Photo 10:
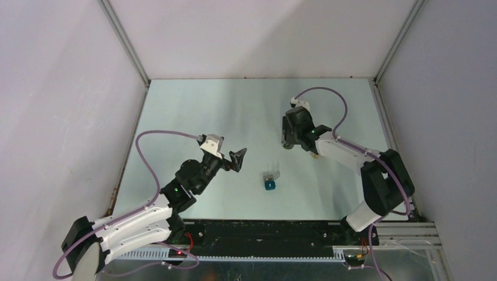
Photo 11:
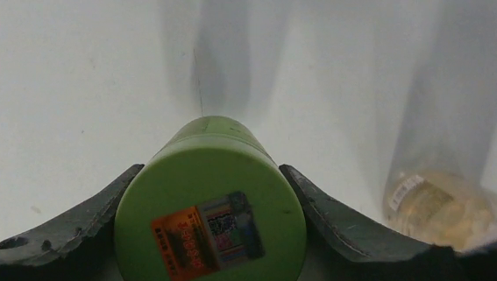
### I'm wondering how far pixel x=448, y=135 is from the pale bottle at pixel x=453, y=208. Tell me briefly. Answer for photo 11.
They're about 6.5 centimetres apart.

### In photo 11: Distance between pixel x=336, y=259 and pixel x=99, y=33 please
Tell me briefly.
About 20.2 centimetres apart.

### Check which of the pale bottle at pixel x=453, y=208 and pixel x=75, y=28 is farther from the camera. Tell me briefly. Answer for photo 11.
Pixel x=75, y=28 is more distant.

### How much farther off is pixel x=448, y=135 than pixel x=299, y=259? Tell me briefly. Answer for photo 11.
12.8 centimetres.

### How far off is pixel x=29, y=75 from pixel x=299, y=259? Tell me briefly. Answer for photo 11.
21.3 centimetres or so.

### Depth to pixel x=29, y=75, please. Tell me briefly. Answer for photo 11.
Its depth is about 22.8 centimetres.

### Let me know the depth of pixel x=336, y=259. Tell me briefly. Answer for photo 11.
Roughly 8.1 centimetres from the viewpoint.

